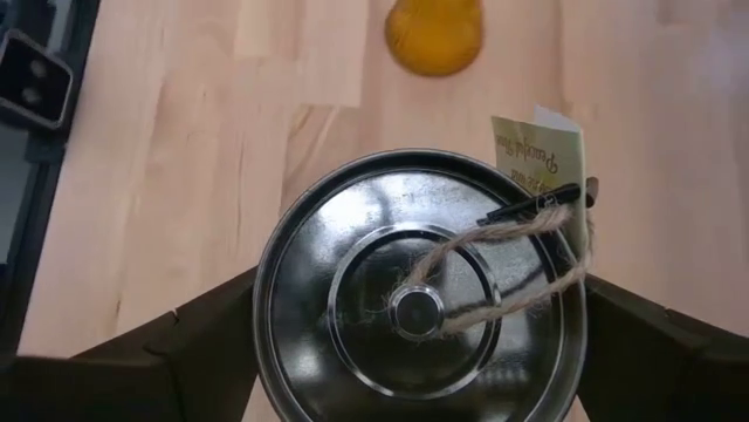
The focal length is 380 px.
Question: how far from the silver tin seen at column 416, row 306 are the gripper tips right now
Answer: about 2.4 centimeters

